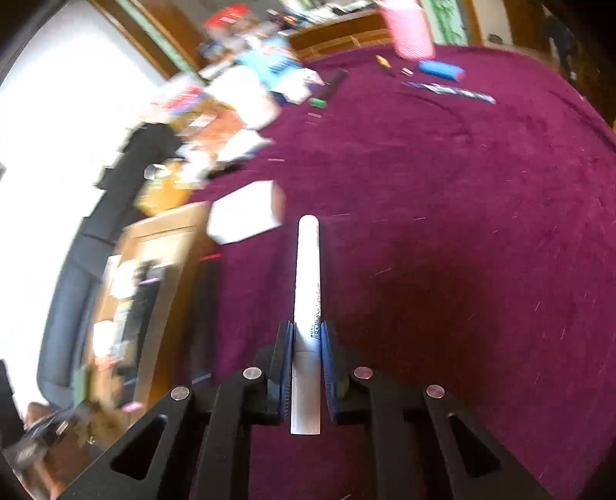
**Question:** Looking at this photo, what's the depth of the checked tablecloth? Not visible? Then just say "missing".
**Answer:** missing

**Question:** Could you check if point (141, 239) is closer to the camera than 10 in? Reply YES or NO.
**Answer:** NO

**Question:** Which one is closer up, point (347, 212) or the white marker? Not visible? Then just say "missing".
**Answer:** the white marker

**Question:** is there a purple tablecloth here
Reply YES or NO.
**Answer:** YES

